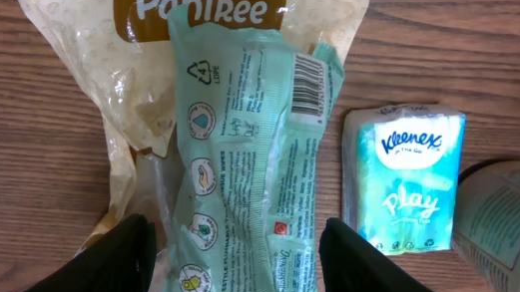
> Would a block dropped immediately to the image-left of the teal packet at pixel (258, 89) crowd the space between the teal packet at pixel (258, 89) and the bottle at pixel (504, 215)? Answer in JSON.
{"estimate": "no"}
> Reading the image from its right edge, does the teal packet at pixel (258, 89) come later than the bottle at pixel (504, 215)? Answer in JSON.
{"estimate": "yes"}
